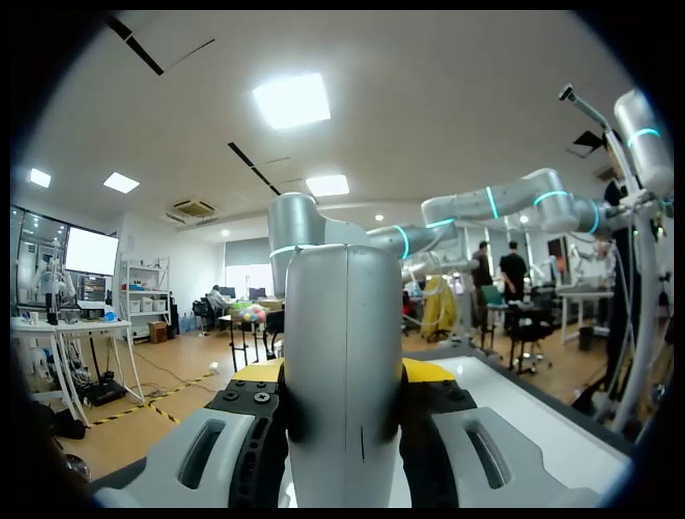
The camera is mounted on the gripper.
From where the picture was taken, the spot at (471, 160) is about 8.1 ft away.
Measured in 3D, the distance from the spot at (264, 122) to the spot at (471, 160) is 8.7 ft.
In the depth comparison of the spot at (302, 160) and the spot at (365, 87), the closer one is the spot at (365, 87).
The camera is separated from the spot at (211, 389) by 5.5 ft.
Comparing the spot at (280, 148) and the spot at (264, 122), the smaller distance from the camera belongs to the spot at (264, 122).
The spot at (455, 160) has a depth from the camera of 8.3 ft.
